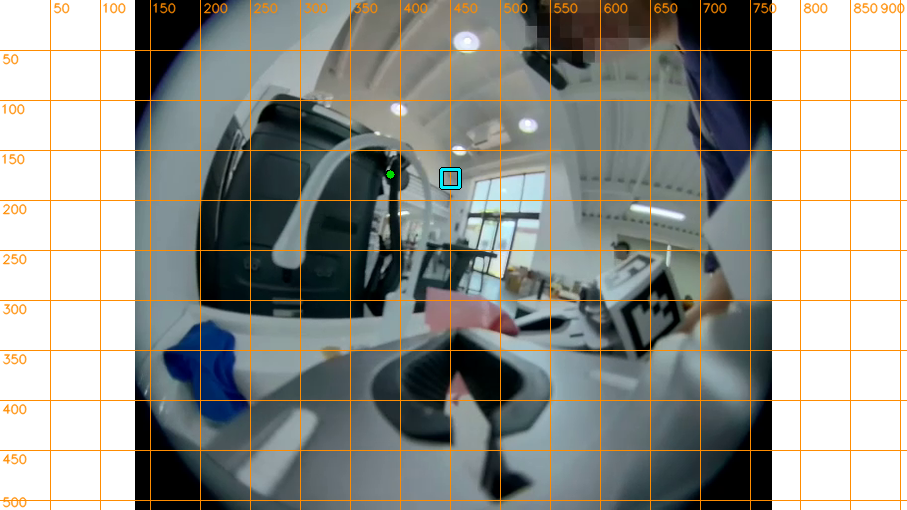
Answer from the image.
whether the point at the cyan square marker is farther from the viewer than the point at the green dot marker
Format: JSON {"result": true}
